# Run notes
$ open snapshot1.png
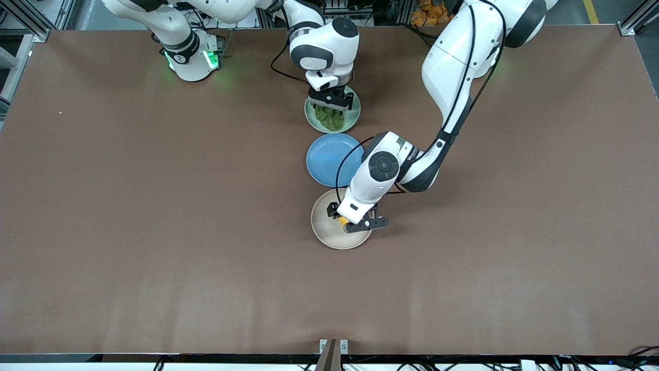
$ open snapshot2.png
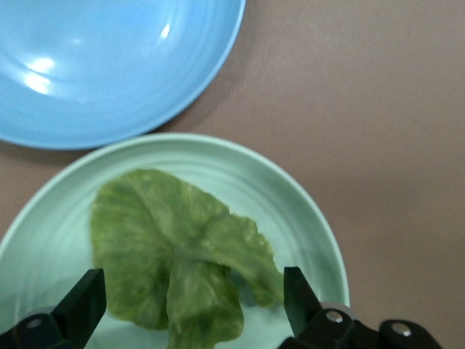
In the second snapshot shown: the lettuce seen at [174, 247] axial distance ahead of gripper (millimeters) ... 7
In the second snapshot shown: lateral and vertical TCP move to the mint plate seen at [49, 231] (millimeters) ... left by 84, then up by 19
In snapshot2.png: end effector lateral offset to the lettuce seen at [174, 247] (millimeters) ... left by 12
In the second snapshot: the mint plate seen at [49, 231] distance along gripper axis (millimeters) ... 11
